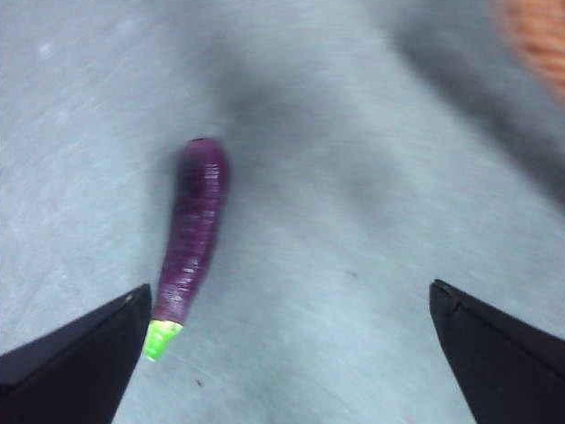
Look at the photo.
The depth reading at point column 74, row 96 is 15.4 in.
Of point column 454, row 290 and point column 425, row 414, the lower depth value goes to point column 454, row 290.
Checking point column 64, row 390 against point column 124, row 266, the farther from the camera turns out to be point column 124, row 266.
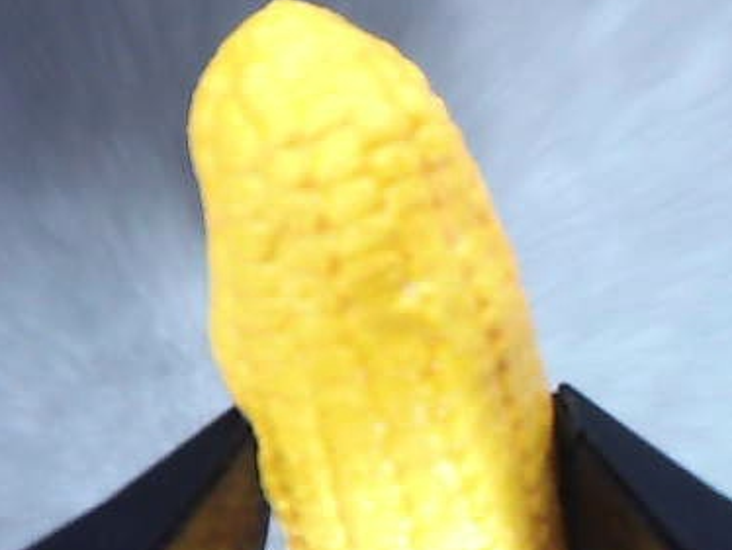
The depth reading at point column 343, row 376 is 4.2 in.
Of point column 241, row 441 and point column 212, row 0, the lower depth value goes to point column 241, row 441.
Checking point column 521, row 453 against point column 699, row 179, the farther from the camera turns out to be point column 699, row 179.
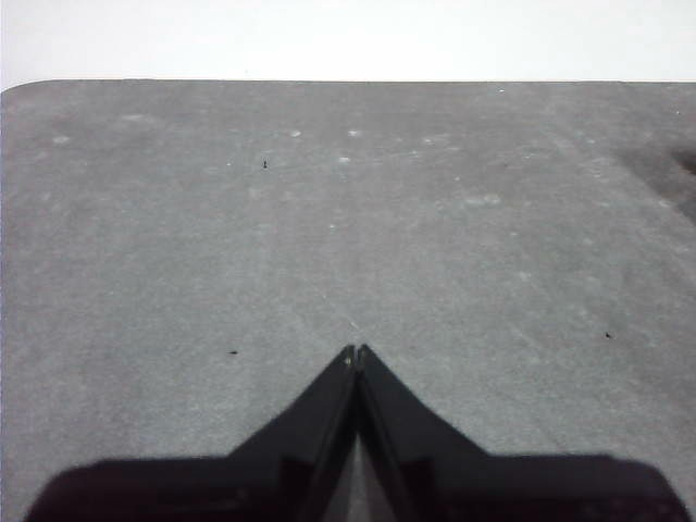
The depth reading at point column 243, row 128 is 21.0 in.
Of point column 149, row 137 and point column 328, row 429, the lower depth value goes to point column 328, row 429.
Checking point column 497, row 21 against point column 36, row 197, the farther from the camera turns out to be point column 497, row 21.
